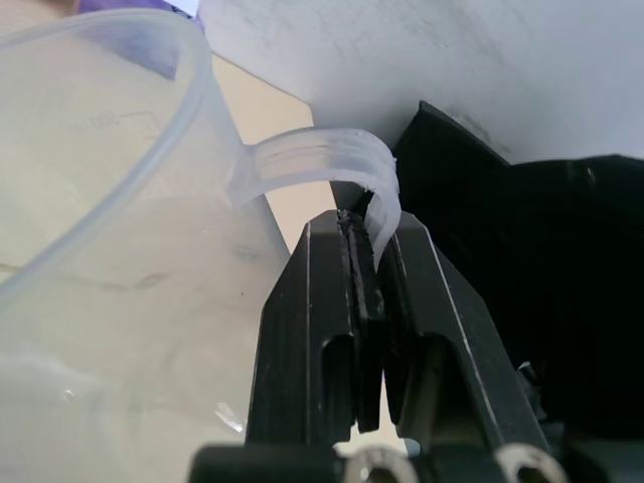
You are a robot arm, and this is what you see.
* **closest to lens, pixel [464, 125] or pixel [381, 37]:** pixel [381, 37]
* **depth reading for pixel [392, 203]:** 2.9 in
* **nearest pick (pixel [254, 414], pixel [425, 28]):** pixel [254, 414]
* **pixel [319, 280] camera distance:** 2.5 in
